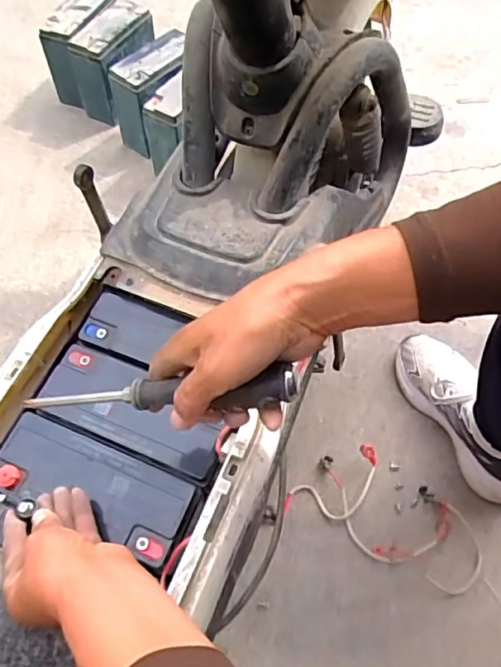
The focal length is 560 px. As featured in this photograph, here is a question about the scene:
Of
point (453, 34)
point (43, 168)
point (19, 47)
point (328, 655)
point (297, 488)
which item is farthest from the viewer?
point (453, 34)

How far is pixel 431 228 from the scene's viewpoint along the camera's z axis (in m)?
0.319

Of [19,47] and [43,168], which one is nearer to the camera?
[43,168]

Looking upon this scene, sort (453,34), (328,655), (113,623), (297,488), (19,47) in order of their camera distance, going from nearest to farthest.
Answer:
1. (113,623)
2. (328,655)
3. (297,488)
4. (19,47)
5. (453,34)

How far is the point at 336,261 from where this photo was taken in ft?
1.036

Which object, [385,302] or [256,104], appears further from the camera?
[256,104]

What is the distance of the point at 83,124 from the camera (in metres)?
1.114

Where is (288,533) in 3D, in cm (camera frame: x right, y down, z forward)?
(5.1, 26.5, 75.1)

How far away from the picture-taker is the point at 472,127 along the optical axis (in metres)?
1.192

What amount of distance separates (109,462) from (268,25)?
0.387 metres

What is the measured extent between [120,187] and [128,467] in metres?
0.701

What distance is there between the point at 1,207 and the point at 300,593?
815 millimetres

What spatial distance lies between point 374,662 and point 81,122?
1051mm

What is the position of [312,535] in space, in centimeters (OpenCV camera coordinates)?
(8.2, 26.8, 75.0)

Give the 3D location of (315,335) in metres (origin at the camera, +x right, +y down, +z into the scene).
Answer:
(0.039, 0.001, 0.337)

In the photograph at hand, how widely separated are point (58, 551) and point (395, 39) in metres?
1.375

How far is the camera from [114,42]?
3.276 feet

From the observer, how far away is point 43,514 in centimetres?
44.3

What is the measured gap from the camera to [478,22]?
1424mm

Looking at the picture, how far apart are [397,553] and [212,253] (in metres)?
0.461

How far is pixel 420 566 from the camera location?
0.727 m

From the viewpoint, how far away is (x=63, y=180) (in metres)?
1.043
